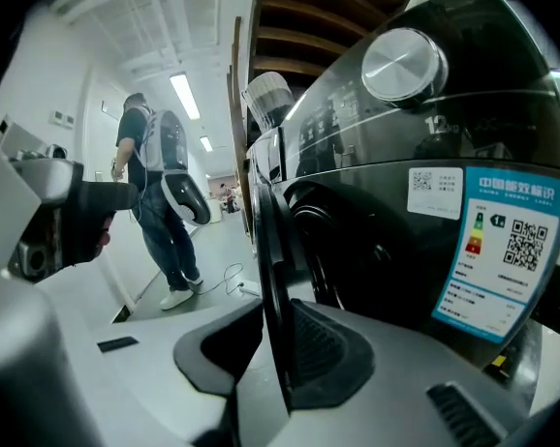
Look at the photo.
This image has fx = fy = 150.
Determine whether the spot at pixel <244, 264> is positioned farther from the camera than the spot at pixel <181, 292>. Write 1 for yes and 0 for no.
1
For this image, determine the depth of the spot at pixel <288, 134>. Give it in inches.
approx. 10.9 inches
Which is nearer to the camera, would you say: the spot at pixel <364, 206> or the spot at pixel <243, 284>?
the spot at pixel <364, 206>
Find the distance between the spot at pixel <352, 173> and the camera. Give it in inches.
approx. 5.6 inches
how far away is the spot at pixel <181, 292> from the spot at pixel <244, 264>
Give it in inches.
approx. 25.7 inches
